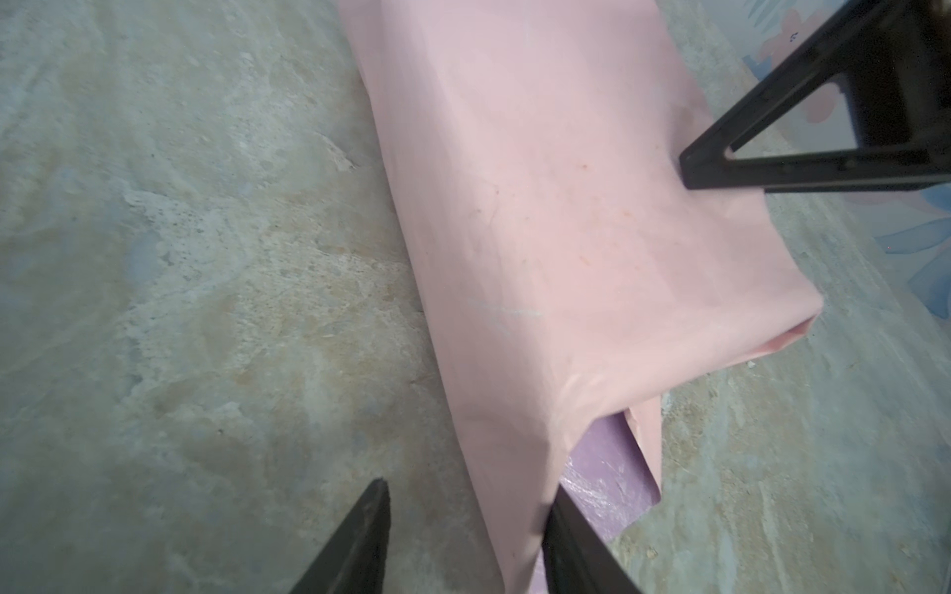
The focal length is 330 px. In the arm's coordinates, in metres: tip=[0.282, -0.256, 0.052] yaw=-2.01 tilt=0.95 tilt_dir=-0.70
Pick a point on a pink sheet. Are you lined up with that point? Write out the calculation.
Pink sheet: pixel (602, 283)
Where the gripper would land if it went straight down: (428, 490)
Offset right in the picture ≈ 0.030 m
Offset up in the picture ≈ 0.052 m
Picture right, in the arm's axes = (cos(yaw), sin(yaw)) = (cos(-2.01), sin(-2.01)) = (-0.425, -0.905)
Picture up, in the arm's axes = (-sin(yaw), cos(yaw)) = (0.905, -0.425)
Move = offset right × picture right + offset up × picture up = 0.030 × (-0.425, -0.905) + 0.052 × (0.905, -0.425) = (0.034, -0.049) m
Goal = tip + move = (0.282, -0.256) + (0.034, -0.049) = (0.316, -0.305) m
Distance to move = √(0.034² + (-0.049)²) = 0.060 m
Lined up (within 0.02 m)? 0.060 ≥ 0.02, so no
